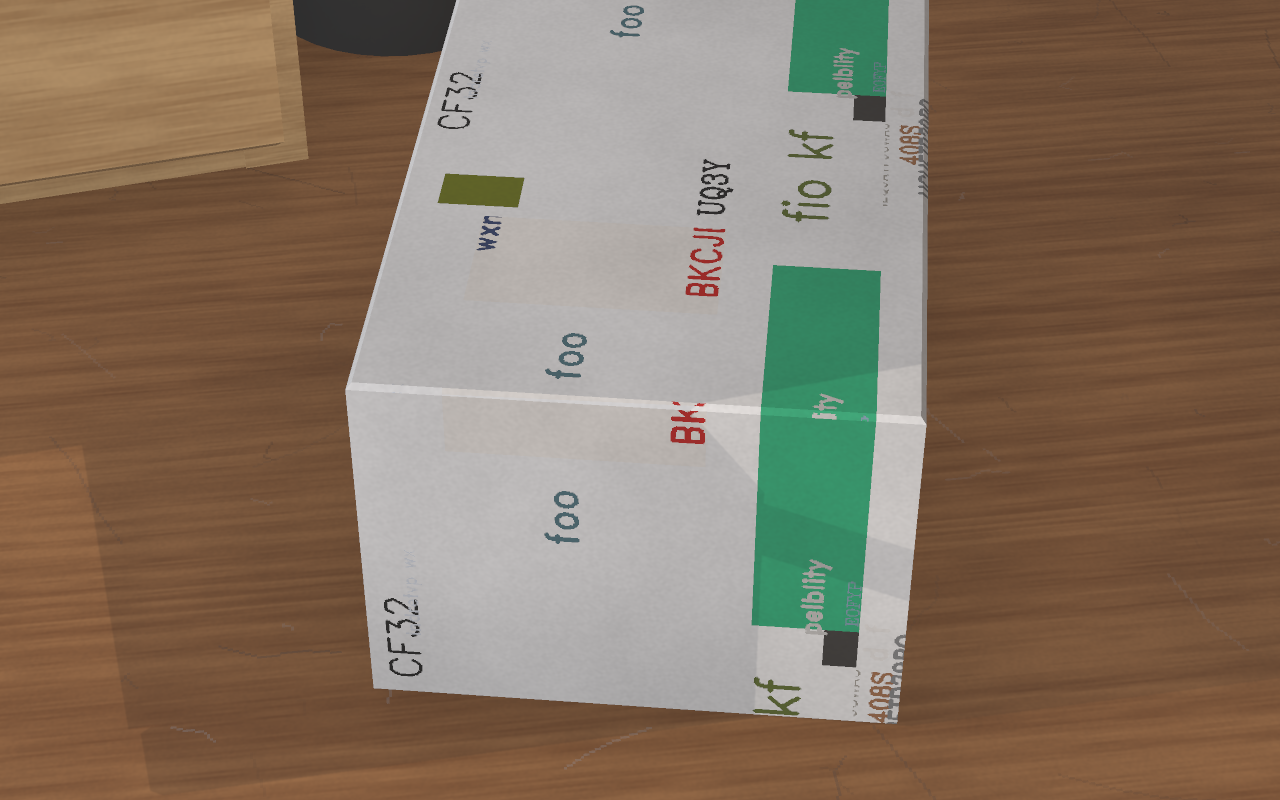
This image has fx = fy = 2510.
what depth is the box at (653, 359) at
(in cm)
about 35.9 cm

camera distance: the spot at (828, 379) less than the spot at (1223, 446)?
yes

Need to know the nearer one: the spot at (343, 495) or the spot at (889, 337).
the spot at (889, 337)

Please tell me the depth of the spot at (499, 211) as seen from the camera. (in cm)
about 38.7 cm

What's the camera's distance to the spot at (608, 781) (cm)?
about 38.0 cm

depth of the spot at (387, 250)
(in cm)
about 37.9 cm

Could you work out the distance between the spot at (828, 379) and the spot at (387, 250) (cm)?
about 7.2 cm

